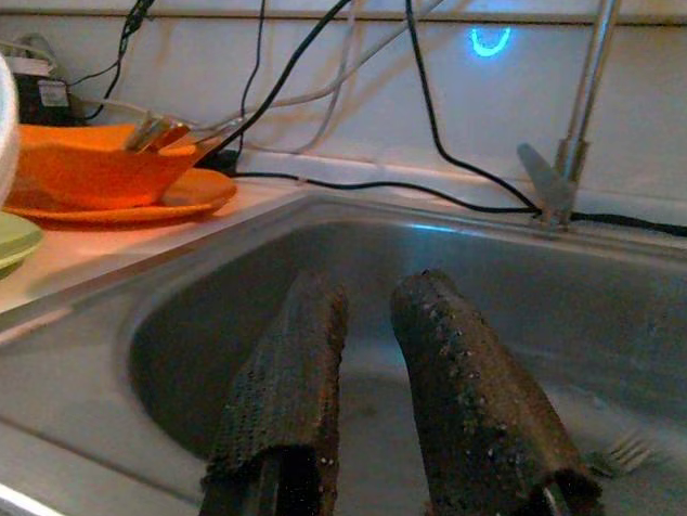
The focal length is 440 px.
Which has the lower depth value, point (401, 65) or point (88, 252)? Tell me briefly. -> The closer one is point (88, 252).
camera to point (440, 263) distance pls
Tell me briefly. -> 43.0 cm from the camera.
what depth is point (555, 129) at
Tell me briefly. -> 44.6 cm from the camera.
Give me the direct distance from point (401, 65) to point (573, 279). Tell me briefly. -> Approximately 28.6 cm.
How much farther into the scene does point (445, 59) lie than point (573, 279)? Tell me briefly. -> Point (445, 59) is farther by 6.3 cm.
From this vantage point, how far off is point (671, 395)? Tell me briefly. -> Maybe 38.2 cm.
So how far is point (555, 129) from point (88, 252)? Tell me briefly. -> Just about 44.2 cm.
